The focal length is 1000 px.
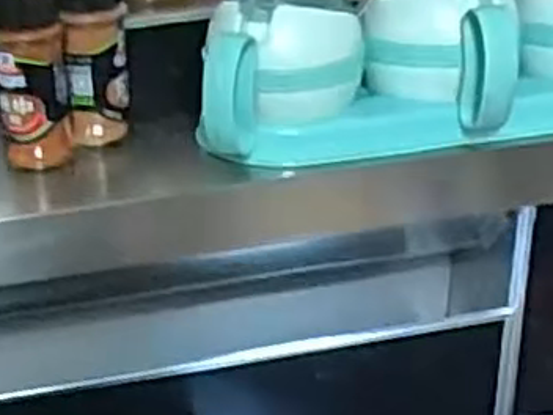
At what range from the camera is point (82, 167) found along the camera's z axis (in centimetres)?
57.1

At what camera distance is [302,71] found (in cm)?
54.5

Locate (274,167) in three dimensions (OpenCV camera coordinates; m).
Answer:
(-0.002, -0.022, 0.549)

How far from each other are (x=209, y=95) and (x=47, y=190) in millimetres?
117

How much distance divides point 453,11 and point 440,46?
0.061 feet

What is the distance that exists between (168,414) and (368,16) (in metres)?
0.468

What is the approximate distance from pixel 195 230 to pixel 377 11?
46.1cm

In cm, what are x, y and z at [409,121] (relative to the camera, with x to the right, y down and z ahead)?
(7.1, -4.7, 56.7)

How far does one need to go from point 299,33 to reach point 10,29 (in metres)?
0.153

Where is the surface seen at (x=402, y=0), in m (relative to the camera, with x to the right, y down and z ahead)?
(0.066, -0.111, 0.556)

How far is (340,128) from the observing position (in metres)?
0.565

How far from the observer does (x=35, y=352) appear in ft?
3.030

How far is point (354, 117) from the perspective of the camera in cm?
56.7

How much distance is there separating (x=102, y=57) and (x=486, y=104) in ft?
0.666

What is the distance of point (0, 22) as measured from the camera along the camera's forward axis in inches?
20.36

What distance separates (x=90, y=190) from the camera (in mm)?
576

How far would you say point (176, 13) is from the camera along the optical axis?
2.031ft

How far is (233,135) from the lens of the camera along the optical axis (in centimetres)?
52.3
